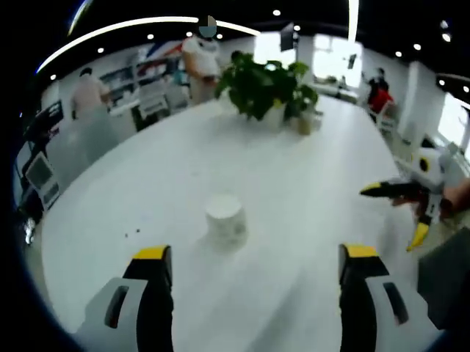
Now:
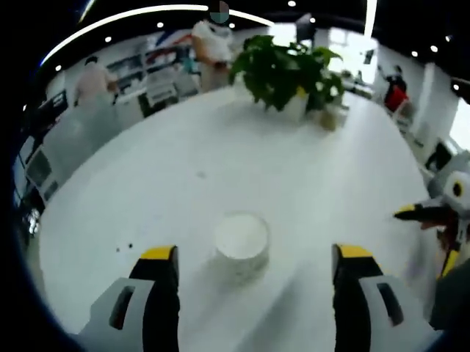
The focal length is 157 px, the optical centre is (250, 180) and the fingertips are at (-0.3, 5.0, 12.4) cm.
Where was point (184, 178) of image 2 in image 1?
[180, 180]
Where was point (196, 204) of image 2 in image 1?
[190, 199]
